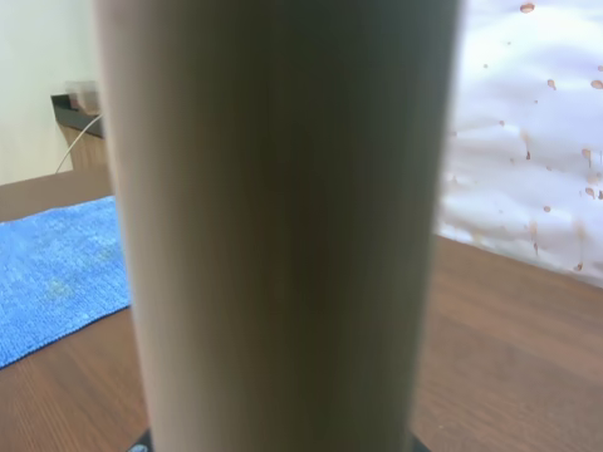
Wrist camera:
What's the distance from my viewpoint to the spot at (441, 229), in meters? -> 0.500
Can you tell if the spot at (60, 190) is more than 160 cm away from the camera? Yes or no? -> No
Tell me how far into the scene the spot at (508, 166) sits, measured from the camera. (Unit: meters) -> 0.432
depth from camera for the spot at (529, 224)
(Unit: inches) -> 17.0
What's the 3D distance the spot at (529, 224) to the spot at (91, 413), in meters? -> 0.427
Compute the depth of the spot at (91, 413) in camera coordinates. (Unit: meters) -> 0.260
